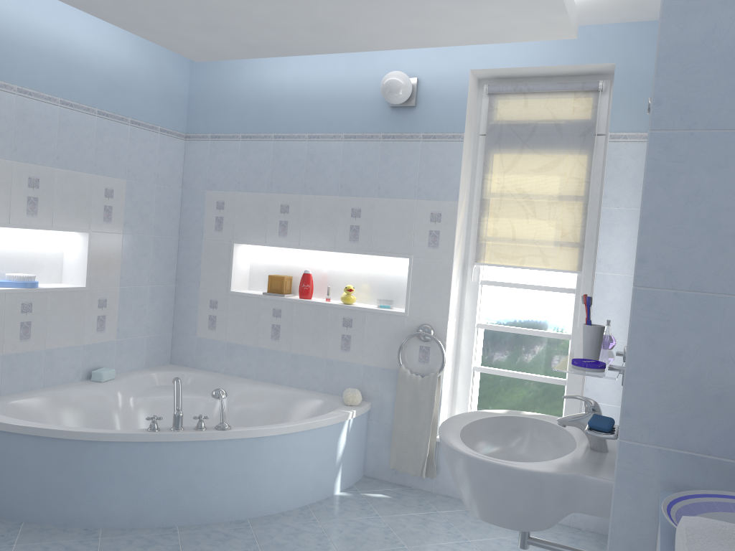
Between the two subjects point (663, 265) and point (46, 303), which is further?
point (46, 303)

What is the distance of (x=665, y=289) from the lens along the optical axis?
134cm

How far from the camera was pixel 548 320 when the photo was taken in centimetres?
357

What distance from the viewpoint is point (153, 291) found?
167 inches

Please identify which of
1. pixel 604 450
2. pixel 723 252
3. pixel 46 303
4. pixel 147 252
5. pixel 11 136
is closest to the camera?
pixel 723 252

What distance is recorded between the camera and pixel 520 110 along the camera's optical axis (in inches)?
141

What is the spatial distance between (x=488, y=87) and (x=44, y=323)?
2.80 m

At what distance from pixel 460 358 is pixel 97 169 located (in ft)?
7.89

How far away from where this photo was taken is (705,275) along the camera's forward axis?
1308 mm

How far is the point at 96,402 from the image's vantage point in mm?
3641

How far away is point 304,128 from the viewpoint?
3982mm

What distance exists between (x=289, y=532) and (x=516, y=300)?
174cm

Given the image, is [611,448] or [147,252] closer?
[611,448]

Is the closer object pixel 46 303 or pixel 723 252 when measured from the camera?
pixel 723 252

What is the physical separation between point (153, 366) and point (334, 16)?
8.59 feet

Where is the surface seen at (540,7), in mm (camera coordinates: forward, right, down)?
(2589, 702, -1091)

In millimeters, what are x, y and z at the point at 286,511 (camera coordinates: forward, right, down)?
(3240, -411, 1200)

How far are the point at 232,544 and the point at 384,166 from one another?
2.17m

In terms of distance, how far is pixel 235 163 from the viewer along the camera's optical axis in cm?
420

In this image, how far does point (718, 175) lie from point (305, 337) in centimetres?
297

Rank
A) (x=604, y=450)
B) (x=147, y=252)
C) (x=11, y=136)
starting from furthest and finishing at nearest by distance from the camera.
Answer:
(x=147, y=252) → (x=11, y=136) → (x=604, y=450)

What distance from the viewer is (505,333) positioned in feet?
12.0

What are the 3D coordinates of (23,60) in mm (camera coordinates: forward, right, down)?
(3251, -1758, -1098)
